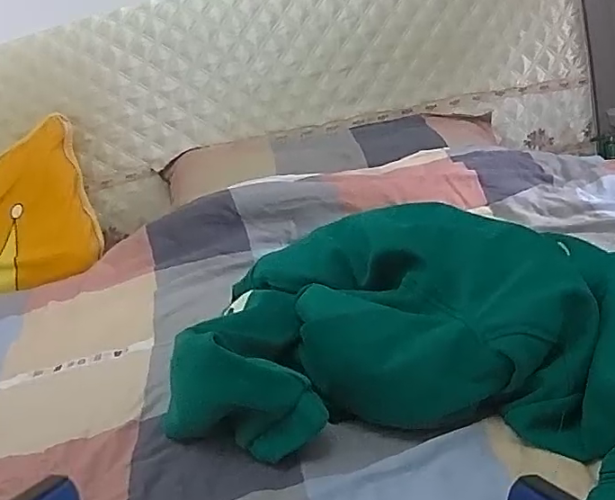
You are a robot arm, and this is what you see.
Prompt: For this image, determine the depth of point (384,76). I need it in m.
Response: 1.472 meters.

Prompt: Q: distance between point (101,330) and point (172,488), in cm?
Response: 47.2 centimeters.

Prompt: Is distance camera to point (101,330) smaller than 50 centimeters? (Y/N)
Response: N.

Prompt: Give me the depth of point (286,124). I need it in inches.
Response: 58.1 inches.

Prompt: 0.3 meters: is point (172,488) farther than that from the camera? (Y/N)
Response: Y.

